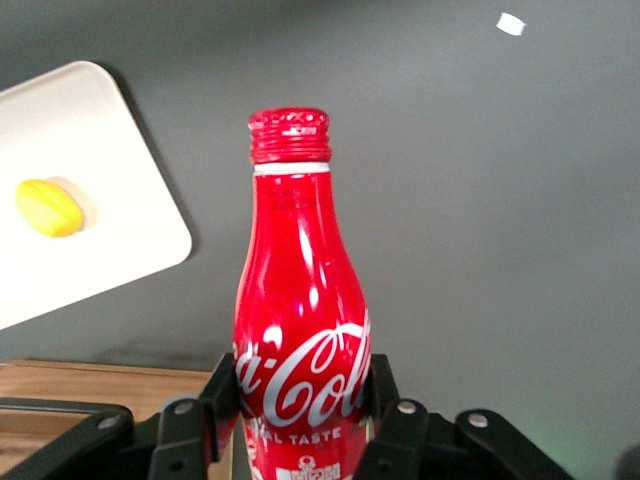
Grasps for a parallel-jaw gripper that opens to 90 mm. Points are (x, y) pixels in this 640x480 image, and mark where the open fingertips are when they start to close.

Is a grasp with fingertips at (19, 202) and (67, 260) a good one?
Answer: No

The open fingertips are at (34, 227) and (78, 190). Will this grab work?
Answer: Yes

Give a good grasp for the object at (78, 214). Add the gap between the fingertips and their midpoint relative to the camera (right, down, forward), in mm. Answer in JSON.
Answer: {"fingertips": [[31, 174], [72, 238]], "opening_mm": 90, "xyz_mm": [-342, -42, 480]}

